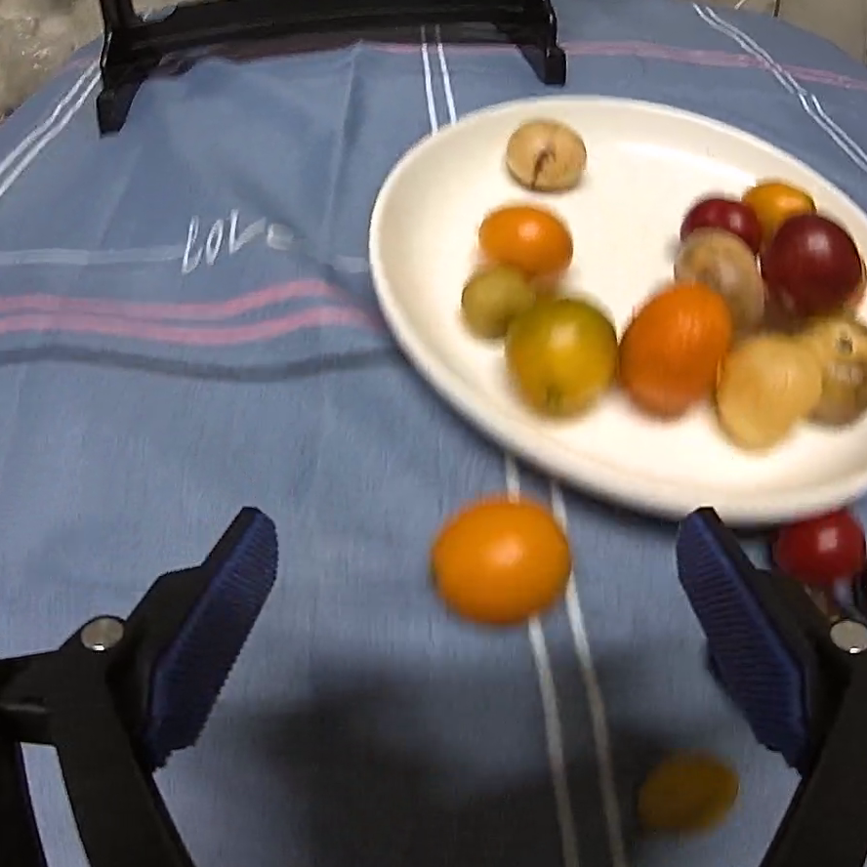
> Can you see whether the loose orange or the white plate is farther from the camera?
white plate
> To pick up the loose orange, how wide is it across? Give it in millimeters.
38
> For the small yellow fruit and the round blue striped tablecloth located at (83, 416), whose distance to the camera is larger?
round blue striped tablecloth
